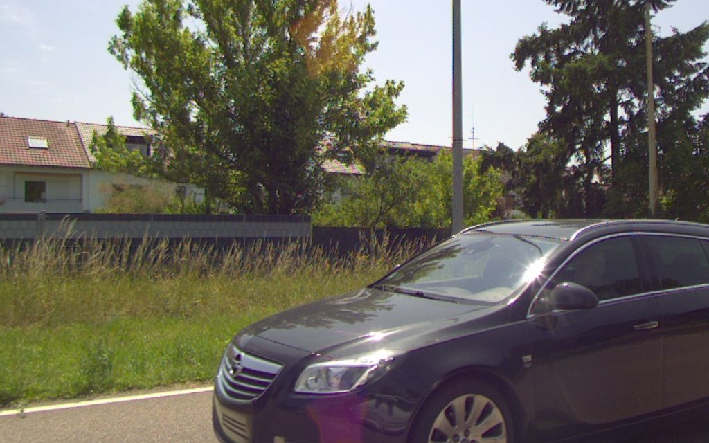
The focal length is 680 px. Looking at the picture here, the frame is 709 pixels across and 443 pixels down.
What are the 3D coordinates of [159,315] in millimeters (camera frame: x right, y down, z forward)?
(-2764, 1281, 9722)

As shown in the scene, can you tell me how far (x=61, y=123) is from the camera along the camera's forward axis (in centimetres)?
4837

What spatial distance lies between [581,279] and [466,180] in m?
31.4

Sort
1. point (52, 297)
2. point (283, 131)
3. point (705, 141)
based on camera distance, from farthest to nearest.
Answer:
point (705, 141), point (283, 131), point (52, 297)

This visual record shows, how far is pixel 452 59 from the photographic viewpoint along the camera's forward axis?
8.84 meters

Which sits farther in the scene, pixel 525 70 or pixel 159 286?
pixel 525 70

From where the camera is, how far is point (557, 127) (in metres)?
32.2

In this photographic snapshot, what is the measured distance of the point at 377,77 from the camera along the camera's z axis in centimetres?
2355

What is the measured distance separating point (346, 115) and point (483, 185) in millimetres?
18329

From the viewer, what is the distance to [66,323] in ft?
29.9

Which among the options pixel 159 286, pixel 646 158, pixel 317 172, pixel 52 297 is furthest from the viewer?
pixel 646 158

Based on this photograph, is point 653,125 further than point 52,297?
Yes

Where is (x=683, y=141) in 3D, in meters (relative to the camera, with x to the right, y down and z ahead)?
(13.71, -3.20, 28.26)

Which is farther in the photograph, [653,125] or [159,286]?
[653,125]

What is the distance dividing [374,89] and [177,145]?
747 centimetres

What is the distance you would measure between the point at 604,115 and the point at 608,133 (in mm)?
1416

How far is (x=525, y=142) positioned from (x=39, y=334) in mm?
30407

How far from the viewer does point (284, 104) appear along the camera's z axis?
17954 millimetres

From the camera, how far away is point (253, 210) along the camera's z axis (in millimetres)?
20957

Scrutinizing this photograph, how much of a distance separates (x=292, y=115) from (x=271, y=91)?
887 millimetres

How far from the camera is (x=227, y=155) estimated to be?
67.3ft

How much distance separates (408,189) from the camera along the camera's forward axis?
75.3ft

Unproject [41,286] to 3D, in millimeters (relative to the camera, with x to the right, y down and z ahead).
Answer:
(-4441, 876, 9729)
